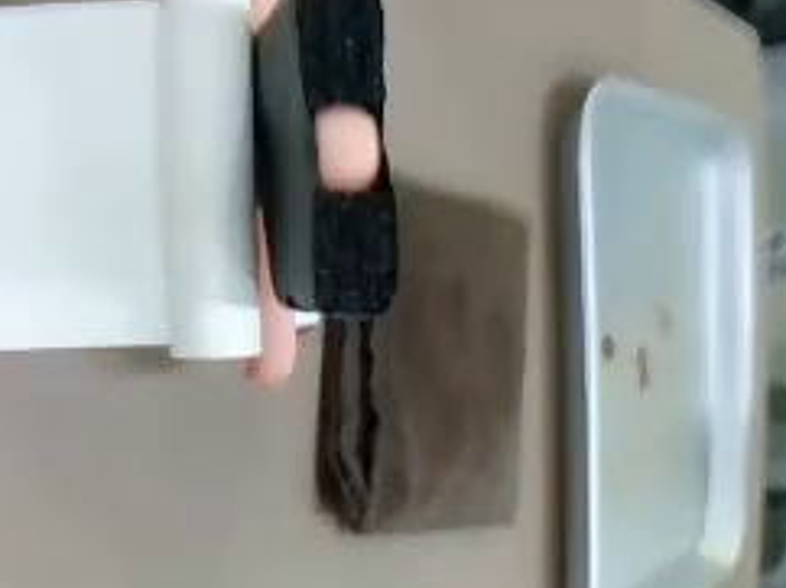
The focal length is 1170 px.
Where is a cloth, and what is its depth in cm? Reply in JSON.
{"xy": [423, 378], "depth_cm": 54.8}
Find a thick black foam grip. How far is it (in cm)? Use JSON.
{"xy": [323, 40], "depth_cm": 25.6}
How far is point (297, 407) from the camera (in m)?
0.489
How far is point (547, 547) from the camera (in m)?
0.676
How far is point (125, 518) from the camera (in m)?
0.416
